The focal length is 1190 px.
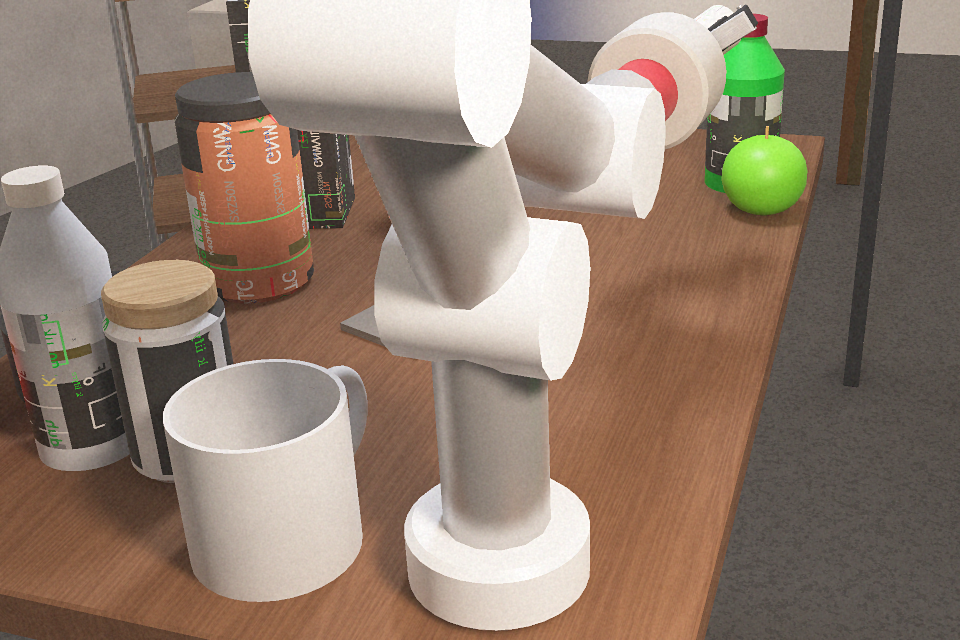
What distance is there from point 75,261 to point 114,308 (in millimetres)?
41

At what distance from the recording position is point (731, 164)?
0.958 metres

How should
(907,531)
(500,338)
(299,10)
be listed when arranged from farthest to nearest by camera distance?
(907,531) → (500,338) → (299,10)

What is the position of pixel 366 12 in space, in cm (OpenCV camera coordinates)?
(-3.5, -9.6, 36.9)

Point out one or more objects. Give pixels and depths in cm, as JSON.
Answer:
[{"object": "mug", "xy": [274, 492], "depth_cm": 54.9}]

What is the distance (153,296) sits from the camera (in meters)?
0.624

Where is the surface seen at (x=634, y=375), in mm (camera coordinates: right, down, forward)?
(98, 35, 754)

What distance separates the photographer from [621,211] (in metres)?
0.617

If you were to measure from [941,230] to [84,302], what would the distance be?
3001 mm

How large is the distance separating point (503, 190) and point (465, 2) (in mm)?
98

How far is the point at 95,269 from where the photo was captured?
2.127ft

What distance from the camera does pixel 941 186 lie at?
3.536 meters

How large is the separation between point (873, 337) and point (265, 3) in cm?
254.0

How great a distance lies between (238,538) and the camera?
0.559 m

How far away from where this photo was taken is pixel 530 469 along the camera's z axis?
0.534 metres

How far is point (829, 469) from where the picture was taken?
2.267m

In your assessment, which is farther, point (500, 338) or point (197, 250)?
point (197, 250)

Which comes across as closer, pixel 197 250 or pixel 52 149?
pixel 197 250
